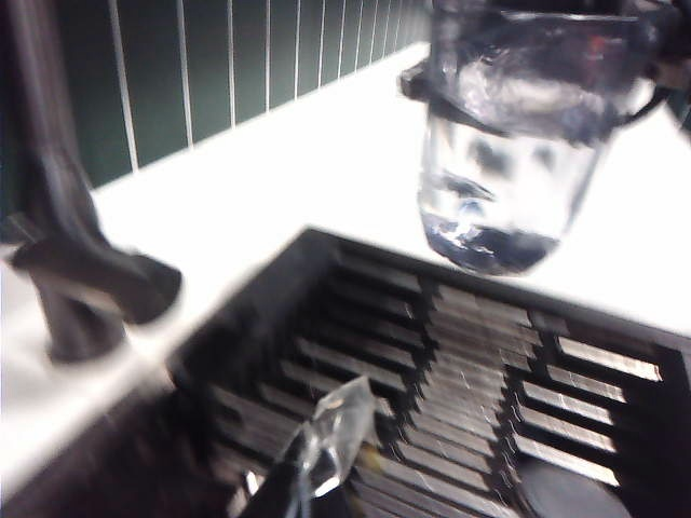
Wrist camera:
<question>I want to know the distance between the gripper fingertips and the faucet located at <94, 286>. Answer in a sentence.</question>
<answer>The fingertips are 20.5 centimetres from the faucet located at <94, 286>.</answer>
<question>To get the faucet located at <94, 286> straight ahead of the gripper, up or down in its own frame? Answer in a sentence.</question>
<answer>To aim directly at the faucet located at <94, 286>, the end effector must shift, in its own frame, down.</answer>
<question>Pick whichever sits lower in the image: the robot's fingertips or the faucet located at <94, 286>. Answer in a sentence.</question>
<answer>The robot's fingertips are lower in the image.</answer>
